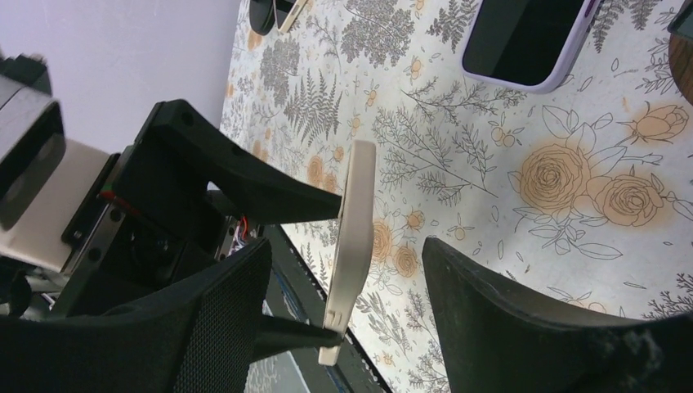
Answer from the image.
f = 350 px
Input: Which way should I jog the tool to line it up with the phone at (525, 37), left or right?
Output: right
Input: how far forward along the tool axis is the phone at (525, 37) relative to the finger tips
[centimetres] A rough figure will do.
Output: approx. 13 cm
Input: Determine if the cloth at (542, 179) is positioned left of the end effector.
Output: no
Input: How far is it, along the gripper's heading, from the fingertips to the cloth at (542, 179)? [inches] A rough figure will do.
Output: approx. 3 in
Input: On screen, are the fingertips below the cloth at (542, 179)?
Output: yes
